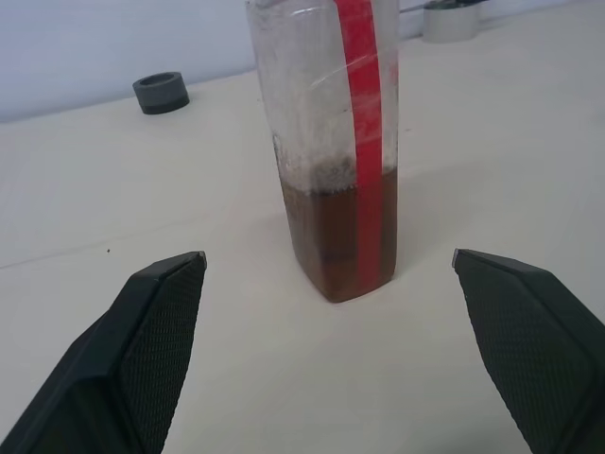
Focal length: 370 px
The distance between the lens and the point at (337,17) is 13.0 centimeters.
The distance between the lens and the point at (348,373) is 17.0 centimeters.
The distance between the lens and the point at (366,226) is 17.8 centimeters.
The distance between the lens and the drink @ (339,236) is 17.7 centimeters.
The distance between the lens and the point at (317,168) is 15.9 centimeters.
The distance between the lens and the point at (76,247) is 27.5 centimeters.
